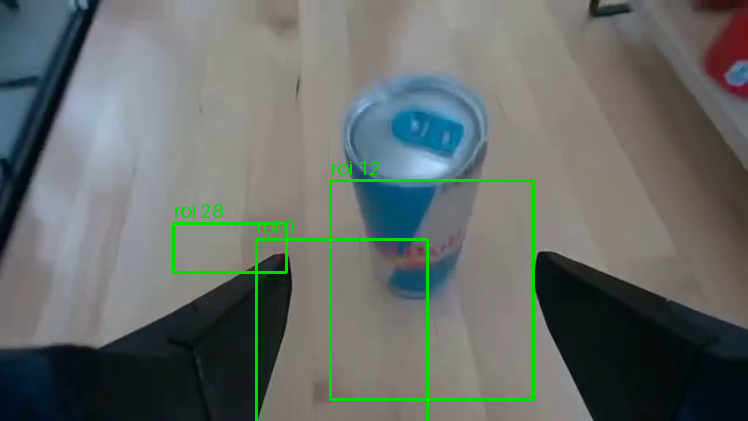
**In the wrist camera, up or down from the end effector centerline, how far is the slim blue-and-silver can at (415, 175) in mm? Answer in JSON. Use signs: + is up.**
{"up_mm": 20}

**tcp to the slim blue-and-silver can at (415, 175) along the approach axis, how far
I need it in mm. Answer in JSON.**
{"value_mm": 34}

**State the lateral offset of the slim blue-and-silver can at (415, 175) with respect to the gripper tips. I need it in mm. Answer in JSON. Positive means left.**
{"left_mm": -4}

